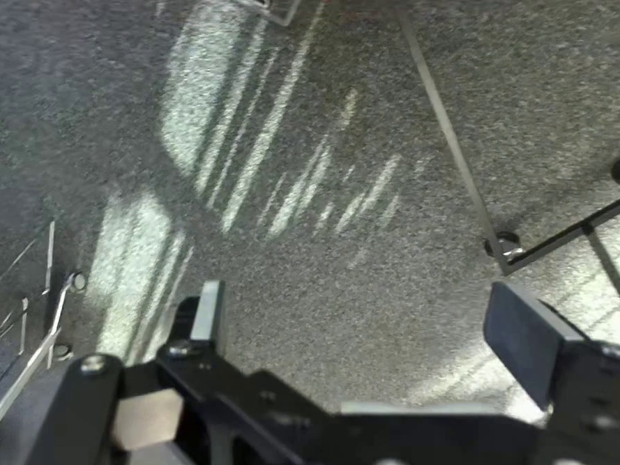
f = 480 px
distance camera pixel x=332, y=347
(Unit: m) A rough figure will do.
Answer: 2.0 meters.
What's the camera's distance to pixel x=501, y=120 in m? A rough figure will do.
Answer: 1.4 meters.
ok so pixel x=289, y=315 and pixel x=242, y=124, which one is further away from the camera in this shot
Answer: Pixel x=289, y=315.
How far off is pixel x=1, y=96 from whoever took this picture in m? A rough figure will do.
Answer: 1.5 meters.
